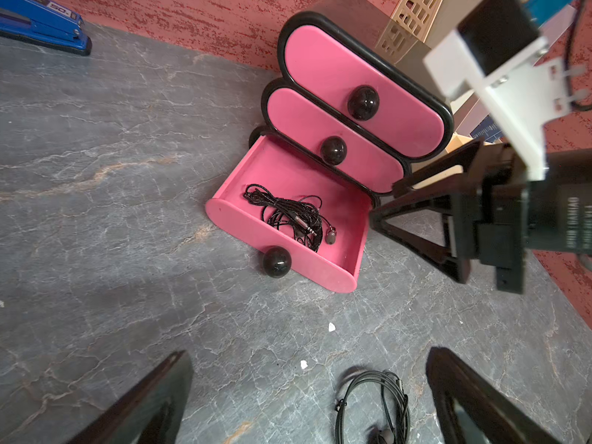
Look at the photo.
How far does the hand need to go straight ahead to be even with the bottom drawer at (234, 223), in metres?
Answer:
0.168 metres
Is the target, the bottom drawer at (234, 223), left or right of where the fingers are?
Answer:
left
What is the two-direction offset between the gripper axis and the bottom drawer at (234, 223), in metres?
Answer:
left by 0.078 metres, down by 0.032 metres
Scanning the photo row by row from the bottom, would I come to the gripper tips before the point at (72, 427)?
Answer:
no
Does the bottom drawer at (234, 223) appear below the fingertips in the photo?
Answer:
no
